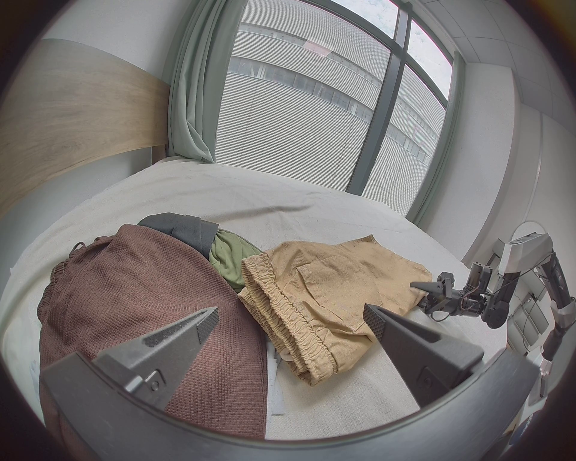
- Estimate depth: point (397,162). Tell me briefly.
- 129.9 centimeters.
- Would point (229,206) be farther from the viewpoint than point (242,224)? (Y/N)
- Y
- I'd like to know the distance between point (397,162) and point (189,323). Tell me briefly.
- Around 186.0 centimeters, point to point.
- What's the depth to point (265,242)? Tell me briefly.
- Roughly 33.5 centimeters from the viewpoint.
- ok so point (189,323) and point (260,219), which one is further away from the camera in this shot
Tell me briefly.
- Point (260,219), it's more distant.
- From the camera, how far is point (187,208)? Tell me briefly.
- It's about 35.3 centimeters away.
- I'm wondering how far point (260,219) is from point (265,242). Tell me briefly.
- Roughly 10.0 centimeters in a straight line.
